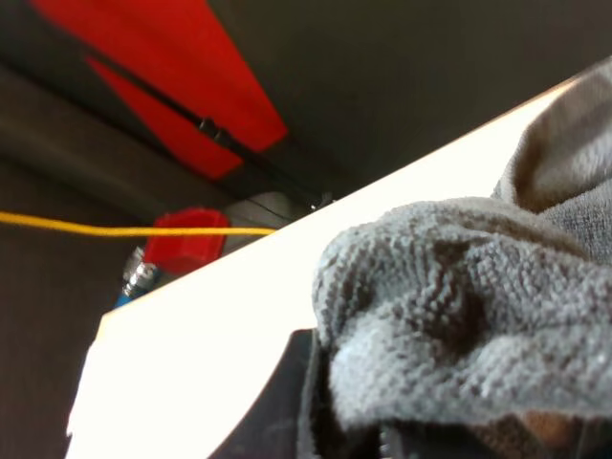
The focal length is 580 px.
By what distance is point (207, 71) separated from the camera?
1.174 m

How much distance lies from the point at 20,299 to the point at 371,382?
3.849 ft

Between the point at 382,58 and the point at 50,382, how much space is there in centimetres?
86.0

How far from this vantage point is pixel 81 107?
1.248 m

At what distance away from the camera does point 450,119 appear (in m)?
1.143

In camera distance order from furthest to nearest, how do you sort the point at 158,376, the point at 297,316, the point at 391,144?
the point at 391,144
the point at 158,376
the point at 297,316

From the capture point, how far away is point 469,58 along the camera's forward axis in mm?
999

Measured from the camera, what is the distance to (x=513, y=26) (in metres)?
0.922

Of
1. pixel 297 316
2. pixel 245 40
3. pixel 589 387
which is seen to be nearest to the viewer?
pixel 589 387

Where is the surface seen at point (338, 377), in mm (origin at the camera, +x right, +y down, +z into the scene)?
(4, 23, 95)

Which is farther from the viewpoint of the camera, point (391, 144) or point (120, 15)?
point (391, 144)

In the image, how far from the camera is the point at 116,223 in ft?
4.334

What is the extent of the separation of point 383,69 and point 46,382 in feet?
2.815

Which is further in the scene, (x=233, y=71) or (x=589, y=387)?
(x=233, y=71)

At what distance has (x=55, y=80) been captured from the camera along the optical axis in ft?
3.978

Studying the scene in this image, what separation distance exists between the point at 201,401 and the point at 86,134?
86.5 centimetres

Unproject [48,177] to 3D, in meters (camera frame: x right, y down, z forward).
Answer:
(-0.563, -0.130, 1.249)

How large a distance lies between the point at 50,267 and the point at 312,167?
609 millimetres

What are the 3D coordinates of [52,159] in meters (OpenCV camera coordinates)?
(-0.531, -0.162, 1.196)

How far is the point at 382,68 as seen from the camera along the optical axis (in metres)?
1.061

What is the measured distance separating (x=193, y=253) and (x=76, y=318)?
0.281m

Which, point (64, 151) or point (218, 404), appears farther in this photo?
point (64, 151)

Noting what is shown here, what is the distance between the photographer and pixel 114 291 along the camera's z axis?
1.268m
